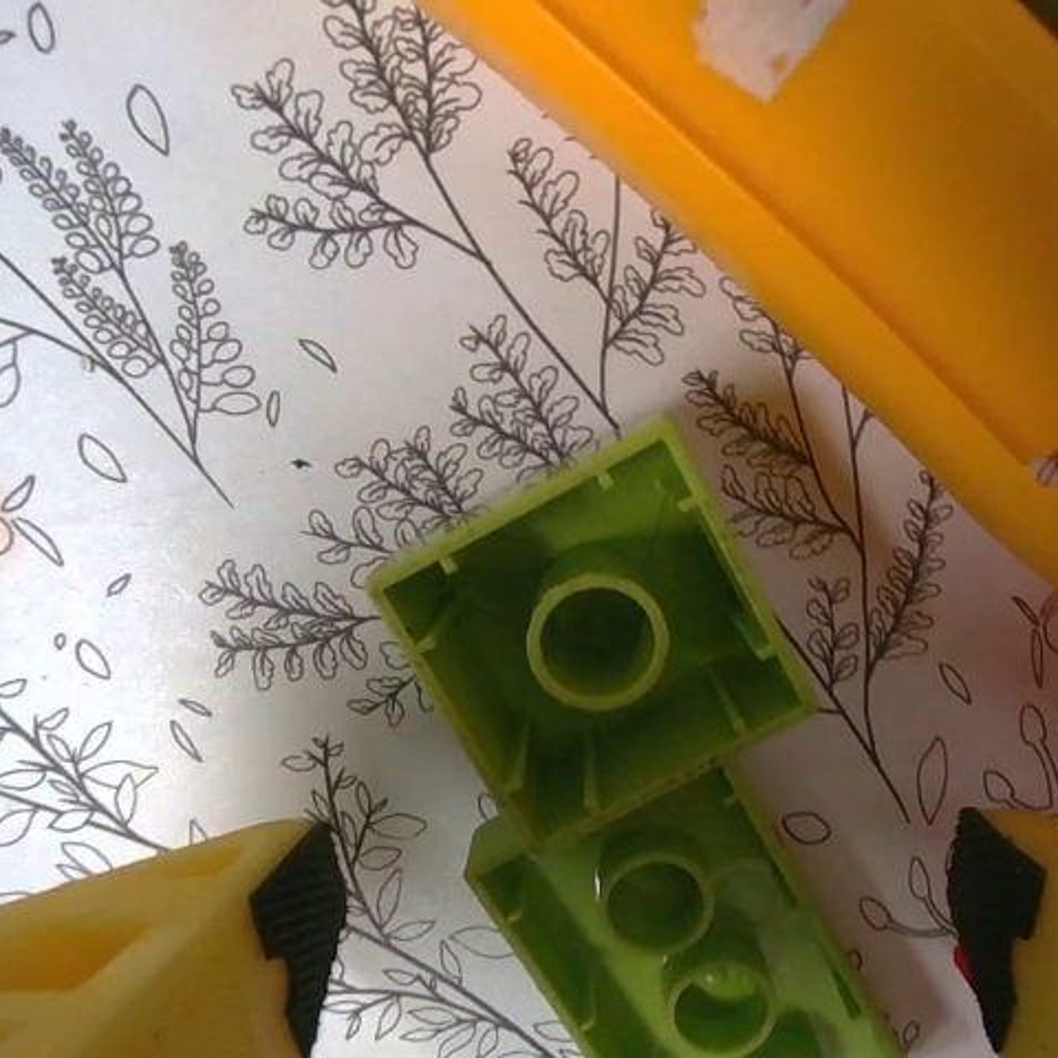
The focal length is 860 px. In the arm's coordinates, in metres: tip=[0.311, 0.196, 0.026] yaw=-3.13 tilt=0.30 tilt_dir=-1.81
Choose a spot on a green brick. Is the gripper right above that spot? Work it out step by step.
Green brick: at (591, 633)
Going straight down, the gripper lands at: (643, 842)
Offset right in the image ~ -0.006 m
Offset up in the image ~ 0.026 m
Image right, in the arm's axes = (cos(yaw), sin(yaw)) = (cos(-3.13), sin(-3.13)) = (-1.000, -0.012)
Image up, in the arm's axes = (-sin(yaw), cos(yaw)) = (0.012, -1.000)
Move = offset right * image right + offset up * image up = -0.006 * (-1.000, -0.012) + 0.026 * (0.012, -1.000) = (0.006, -0.026) m
Goal = tip + move = (0.311, 0.196) + (0.006, -0.026) = (0.317, 0.170) m
Distance to move = sqrt(0.006**2 + (-0.026)**2) = 0.027 m
Lined up (within 0.02 m)? 0.027 >= 0.02, so no
